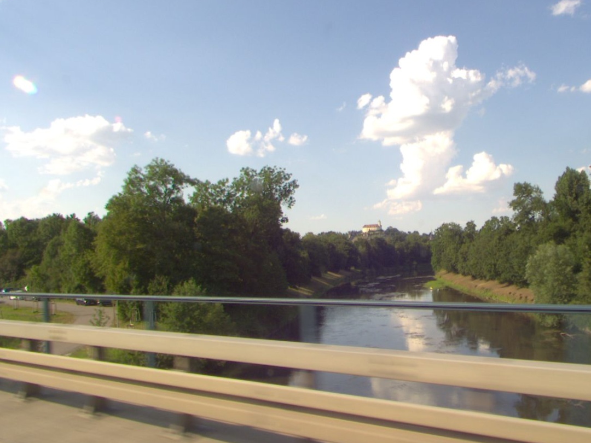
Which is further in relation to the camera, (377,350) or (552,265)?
(552,265)

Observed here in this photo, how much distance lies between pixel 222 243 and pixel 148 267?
32.2ft

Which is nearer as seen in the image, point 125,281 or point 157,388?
point 157,388

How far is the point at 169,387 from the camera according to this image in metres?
43.5

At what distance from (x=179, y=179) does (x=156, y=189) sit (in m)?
3.25

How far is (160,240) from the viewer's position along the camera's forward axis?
71.2 m

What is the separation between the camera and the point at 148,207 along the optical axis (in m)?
75.5

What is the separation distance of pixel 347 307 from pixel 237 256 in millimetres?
74879

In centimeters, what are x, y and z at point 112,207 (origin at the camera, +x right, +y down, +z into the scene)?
(-2285, -145, 7296)

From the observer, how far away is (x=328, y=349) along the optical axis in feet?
12.0

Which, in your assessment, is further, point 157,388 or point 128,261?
point 128,261

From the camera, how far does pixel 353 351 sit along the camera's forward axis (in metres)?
3.54

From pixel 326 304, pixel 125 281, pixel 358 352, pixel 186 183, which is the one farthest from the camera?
pixel 186 183

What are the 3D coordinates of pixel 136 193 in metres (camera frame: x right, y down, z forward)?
(-20.72, -3.31, 76.04)

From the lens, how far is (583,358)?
3.40 metres

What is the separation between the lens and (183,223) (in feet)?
252

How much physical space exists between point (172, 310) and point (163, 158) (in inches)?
1143

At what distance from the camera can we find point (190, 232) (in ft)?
247

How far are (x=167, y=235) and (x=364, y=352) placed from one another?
2908 inches

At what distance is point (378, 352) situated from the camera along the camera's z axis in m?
3.46

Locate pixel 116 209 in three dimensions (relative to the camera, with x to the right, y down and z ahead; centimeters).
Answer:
(-2223, -119, 7263)

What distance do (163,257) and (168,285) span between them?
11.5 ft

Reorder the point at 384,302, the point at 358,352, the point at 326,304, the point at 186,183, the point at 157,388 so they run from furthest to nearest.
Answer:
the point at 186,183 → the point at 157,388 → the point at 326,304 → the point at 384,302 → the point at 358,352
